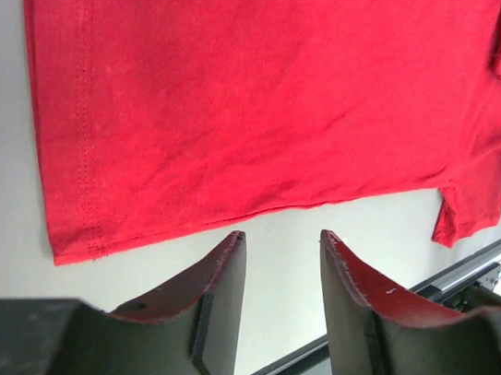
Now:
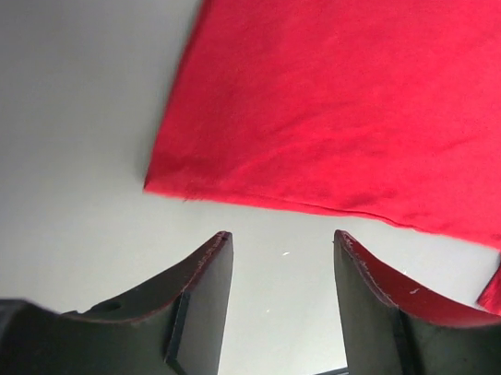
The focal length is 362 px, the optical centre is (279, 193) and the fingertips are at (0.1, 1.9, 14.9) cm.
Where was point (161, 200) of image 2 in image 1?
[73, 266]
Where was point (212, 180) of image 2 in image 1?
[109, 236]
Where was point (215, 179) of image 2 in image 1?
[112, 235]
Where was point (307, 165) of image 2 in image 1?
[193, 193]
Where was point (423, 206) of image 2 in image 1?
[329, 182]
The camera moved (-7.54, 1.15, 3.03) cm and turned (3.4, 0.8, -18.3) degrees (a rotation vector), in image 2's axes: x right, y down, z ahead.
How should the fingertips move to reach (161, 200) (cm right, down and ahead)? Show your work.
Match in image 1: (73, 266)
Lens distortion: small
Without the rotation = (73, 266) rotated by (-3.4, -0.8, 18.3) degrees = (48, 218)
Shift in x = 48 - 161 = -113 px
Pixels from centre = 48 - 279 = -231 px
Depth = (focal length * move right - pixels from centre * move ahead) / shift = (362 * (-7.54) - (-231) * 3.03) / (-113) = (-2729.48 - (-699.93)) / (-113) = -2029.55 / (-113) = 18.0 cm
Right of the camera = (x - centre x) * depth / focal length = (161 - 279) * 18.0 / 362 = -5.9 cm
Down from the camera = (y - centre y) * depth / focal length = (200 - 193) * 18.0 / 362 = 0.3 cm
From the fingertips = (right, down, depth) - fingertips = (-5.9, 0.3, 18.0) - (0.1, 1.9, 14.9) = (-6.0, -1.6, 3.1) cm
Between the fingers? no
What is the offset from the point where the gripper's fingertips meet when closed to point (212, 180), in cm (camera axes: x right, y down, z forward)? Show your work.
Match in image 1: (109, 236)
Lens distortion: small
Without the rotation = (109, 236) rotated by (-3.4, -0.8, 18.3) degrees = (94, 201)
Shift in x = 94 - 212 = -118 px
Pixels from centre = 94 - 279 = -185 px
Depth = (focal length * move right - pixels from centre * move ahead) / shift = (362 * (-7.54) - (-185) * 3.03) / (-118) = (-2729.48 - (-560.55)) / (-118) = -2168.93 / (-118) = 18.4 cm
Right of the camera = (x - centre x) * depth / focal length = (212 - 279) * 18.4 / 362 = -3.4 cm
Down from the camera = (y - centre y) * depth / focal length = (180 - 193) * 18.4 / 362 = -0.7 cm
From the fingertips = (right, down, depth) - fingertips = (-3.4, -0.7, 18.4) - (0.1, 1.9, 14.9) = (-3.5, -2.6, 3.5) cm
Between the fingers? no
